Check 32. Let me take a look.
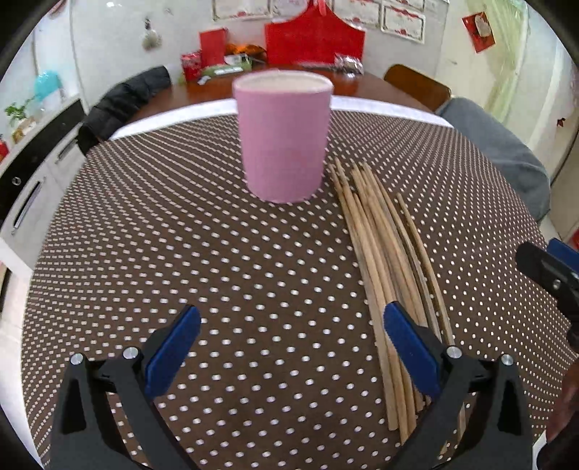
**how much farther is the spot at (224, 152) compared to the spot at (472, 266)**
9.2 centimetres

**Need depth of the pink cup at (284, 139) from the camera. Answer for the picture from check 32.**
18.3 centimetres

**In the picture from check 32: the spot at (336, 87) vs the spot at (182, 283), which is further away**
The spot at (336, 87)

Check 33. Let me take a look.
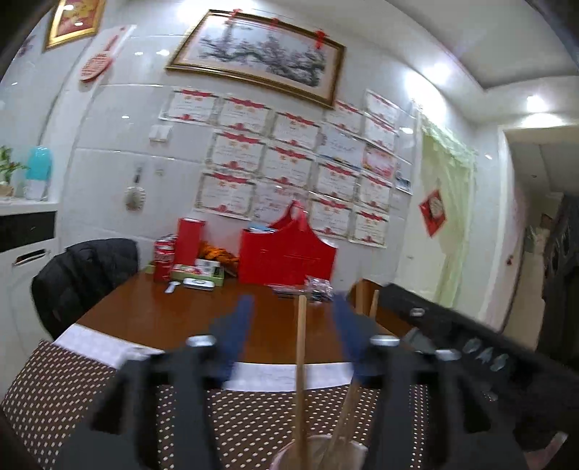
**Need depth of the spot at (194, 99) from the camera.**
85.4 centimetres

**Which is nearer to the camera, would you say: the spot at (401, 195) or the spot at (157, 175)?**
The spot at (157, 175)

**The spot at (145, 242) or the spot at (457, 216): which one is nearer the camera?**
The spot at (145, 242)

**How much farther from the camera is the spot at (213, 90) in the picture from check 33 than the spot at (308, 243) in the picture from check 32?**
66.7 centimetres

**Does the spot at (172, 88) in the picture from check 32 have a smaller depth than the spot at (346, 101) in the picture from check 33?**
Yes

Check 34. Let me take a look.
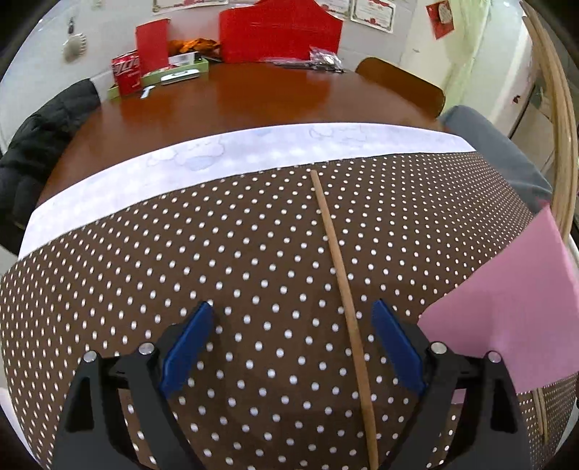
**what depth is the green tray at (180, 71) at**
39.6 centimetres

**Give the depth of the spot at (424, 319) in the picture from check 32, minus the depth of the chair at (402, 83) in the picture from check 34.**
-43.9 centimetres

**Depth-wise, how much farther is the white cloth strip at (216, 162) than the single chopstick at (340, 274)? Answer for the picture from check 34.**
4.9 centimetres

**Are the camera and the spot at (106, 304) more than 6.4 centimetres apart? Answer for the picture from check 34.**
Yes

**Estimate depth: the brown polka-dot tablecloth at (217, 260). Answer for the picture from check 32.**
19.2 centimetres

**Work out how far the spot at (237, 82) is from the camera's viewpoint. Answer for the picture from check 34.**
36.4 centimetres

